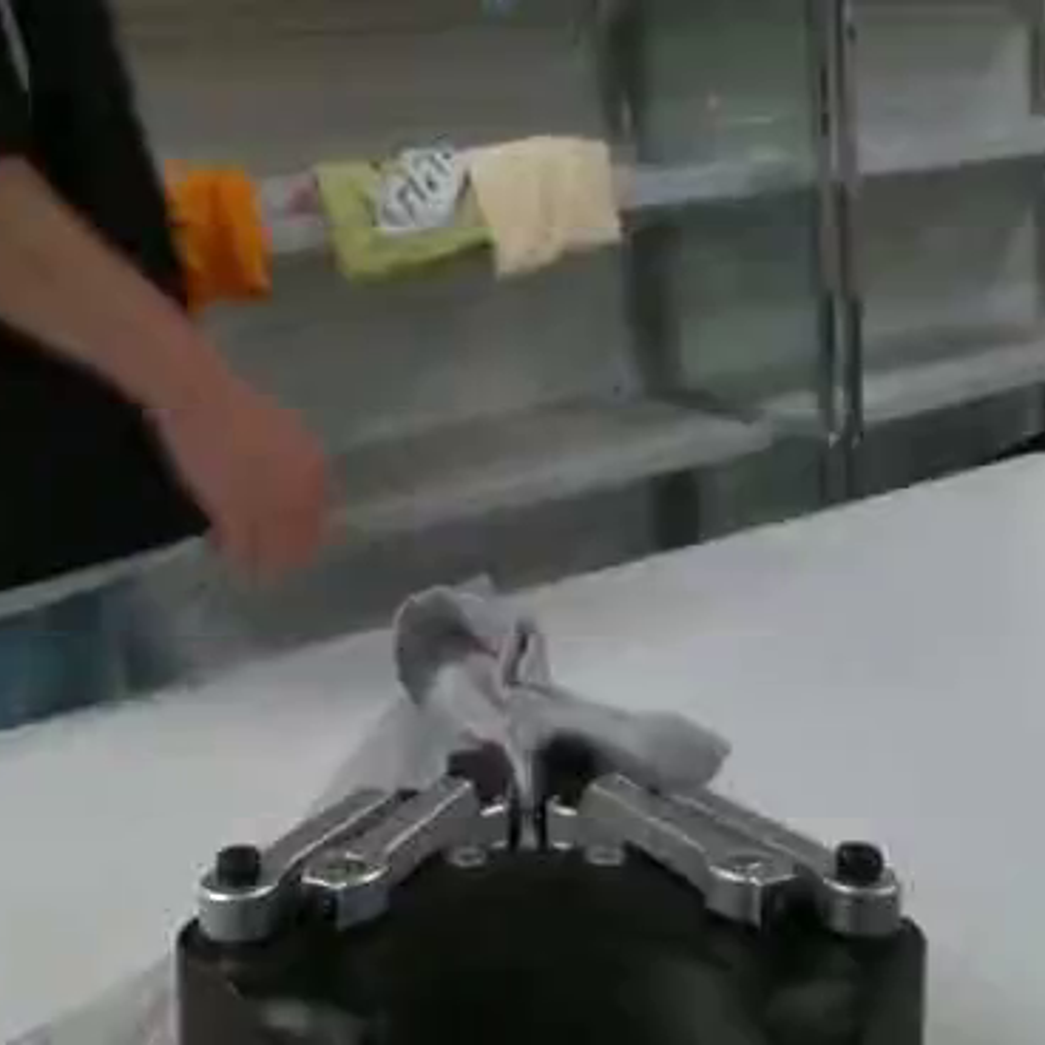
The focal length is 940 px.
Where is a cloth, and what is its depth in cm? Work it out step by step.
Location: (546, 185)
Opposite edges: (534, 137), (558, 259)
Span in pixels = √((558 - 534)² + (259 - 137)²) = 124 px
True span ≈ 15.4 cm
Depth = focal length · true span / span in pixels = 940 · 15.4 / 124 = 116.7 cm
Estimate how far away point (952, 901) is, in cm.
33.5
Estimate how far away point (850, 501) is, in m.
1.33
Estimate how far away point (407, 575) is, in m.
1.59
